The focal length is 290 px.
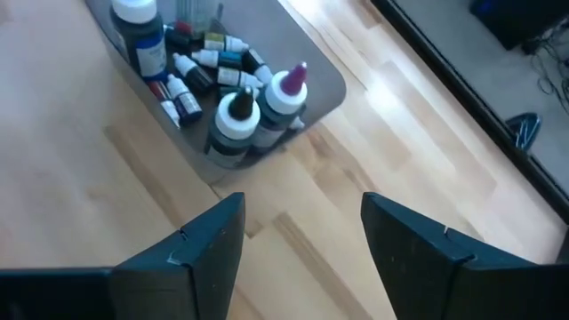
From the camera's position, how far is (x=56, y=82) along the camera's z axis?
0.249m

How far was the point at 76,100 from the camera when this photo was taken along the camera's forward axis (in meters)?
0.249

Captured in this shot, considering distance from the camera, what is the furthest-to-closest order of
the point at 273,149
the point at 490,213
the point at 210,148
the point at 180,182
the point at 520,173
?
the point at 520,173 > the point at 490,213 > the point at 273,149 > the point at 180,182 > the point at 210,148

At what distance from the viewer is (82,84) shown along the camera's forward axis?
255 mm

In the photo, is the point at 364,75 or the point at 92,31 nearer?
the point at 92,31

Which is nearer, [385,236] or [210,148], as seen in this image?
[385,236]

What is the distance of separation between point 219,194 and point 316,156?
0.110m

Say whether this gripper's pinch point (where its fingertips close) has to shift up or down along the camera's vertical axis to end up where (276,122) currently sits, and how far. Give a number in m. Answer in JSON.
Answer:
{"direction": "up", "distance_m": 0.047}

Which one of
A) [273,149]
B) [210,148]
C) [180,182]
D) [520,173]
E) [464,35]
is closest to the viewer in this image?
[210,148]

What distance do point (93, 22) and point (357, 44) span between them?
0.307m

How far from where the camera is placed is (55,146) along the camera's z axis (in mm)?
232

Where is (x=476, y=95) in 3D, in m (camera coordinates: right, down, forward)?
(0.277, -0.093, 0.412)

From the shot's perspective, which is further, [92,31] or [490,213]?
[490,213]

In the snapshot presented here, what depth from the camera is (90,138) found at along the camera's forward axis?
9.56 inches

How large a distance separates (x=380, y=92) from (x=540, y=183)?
0.888 ft

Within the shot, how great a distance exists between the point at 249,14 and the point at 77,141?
0.759 feet

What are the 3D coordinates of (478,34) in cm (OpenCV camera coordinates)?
(149.5, -96.3, 219.2)

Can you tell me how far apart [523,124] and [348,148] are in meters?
0.282

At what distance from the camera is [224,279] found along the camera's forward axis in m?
0.079

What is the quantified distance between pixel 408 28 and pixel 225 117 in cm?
36.1

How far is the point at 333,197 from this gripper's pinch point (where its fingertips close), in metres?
0.196

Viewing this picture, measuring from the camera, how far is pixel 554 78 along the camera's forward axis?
2338mm

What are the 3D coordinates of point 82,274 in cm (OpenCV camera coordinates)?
(-2.4, 1.3, 3.4)

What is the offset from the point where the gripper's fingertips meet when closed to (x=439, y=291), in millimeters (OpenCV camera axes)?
(25, 11, -44)

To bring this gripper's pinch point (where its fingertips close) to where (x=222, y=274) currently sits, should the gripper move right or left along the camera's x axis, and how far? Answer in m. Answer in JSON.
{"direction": "left", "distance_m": 0.027}

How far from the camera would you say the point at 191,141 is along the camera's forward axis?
0.270 metres

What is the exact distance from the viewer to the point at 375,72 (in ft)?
1.259
